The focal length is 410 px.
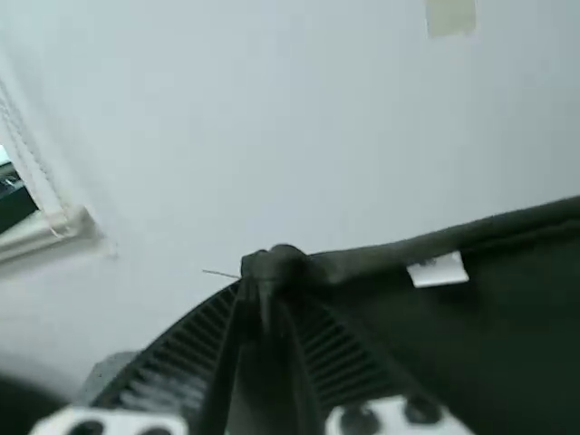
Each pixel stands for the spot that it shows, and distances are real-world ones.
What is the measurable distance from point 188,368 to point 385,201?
531 mm

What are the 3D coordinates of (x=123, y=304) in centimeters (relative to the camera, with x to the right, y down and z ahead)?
(-26.3, 13.7, 65.8)

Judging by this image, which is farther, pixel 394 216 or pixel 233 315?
pixel 394 216

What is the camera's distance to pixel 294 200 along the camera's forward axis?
1.934 ft

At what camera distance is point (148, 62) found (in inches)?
20.55

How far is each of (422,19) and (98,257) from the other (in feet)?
1.845

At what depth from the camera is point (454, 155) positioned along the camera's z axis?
57.3 centimetres

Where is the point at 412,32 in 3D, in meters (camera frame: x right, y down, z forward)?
(0.157, -0.234, 0.517)

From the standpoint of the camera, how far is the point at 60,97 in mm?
535

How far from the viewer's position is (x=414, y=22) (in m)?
0.513

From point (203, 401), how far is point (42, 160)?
0.593 metres

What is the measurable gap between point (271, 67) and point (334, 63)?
8.2cm

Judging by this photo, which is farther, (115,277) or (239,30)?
(115,277)

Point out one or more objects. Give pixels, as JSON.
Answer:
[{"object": "shirt", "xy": [480, 317]}]

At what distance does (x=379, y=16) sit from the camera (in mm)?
510

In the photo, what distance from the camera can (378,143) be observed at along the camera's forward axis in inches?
22.22

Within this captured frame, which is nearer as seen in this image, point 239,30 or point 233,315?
point 233,315

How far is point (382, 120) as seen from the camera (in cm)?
55.3
